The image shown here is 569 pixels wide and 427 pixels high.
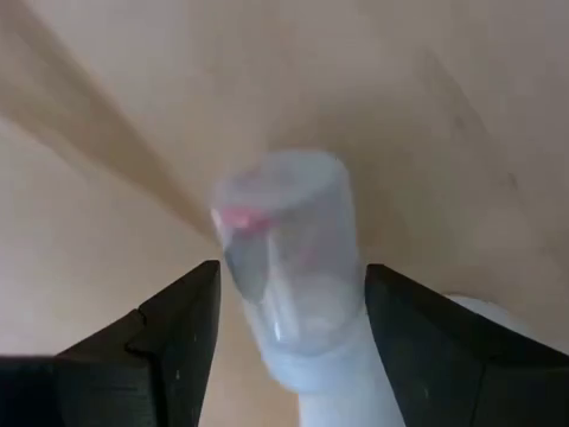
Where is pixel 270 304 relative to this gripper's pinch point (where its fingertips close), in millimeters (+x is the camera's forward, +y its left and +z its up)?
(22, 9, -11)

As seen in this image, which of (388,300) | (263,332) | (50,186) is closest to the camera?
(388,300)

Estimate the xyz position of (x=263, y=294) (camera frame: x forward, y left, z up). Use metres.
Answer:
(0.130, 0.007, -0.028)

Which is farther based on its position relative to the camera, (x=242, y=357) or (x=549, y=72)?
(x=242, y=357)

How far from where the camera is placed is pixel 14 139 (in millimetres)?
104

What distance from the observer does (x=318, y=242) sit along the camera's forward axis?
0.124 metres

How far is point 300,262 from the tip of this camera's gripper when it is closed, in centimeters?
1.6

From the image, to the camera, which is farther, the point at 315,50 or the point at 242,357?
the point at 242,357

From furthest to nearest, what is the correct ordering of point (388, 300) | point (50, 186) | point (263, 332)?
point (263, 332), point (50, 186), point (388, 300)

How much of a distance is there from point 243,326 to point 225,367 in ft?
0.066

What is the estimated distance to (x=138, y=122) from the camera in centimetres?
10.7

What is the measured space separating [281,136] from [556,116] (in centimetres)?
8.4

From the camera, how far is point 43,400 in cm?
3.5

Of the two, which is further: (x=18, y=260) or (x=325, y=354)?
(x=325, y=354)

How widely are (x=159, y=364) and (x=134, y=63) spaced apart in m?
0.078

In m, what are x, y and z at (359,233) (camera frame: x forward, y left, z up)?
(0.128, -0.025, -0.006)

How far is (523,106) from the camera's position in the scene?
0.387ft

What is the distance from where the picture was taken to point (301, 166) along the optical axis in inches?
4.57

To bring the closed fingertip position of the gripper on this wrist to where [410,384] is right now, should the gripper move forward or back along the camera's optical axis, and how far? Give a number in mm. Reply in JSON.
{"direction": "back", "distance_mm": 28}

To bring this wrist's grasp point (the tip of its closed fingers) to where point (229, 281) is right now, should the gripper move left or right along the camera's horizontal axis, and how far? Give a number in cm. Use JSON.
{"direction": "left", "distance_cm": 2.3}

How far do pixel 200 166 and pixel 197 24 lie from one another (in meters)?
0.038

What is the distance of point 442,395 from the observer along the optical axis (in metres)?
0.070

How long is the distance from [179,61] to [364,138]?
5.7 cm

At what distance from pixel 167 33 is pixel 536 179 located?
12.1cm

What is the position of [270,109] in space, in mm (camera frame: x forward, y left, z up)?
(110, 4, 30)

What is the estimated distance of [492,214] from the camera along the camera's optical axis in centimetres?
13.2

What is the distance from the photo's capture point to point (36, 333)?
13.0cm
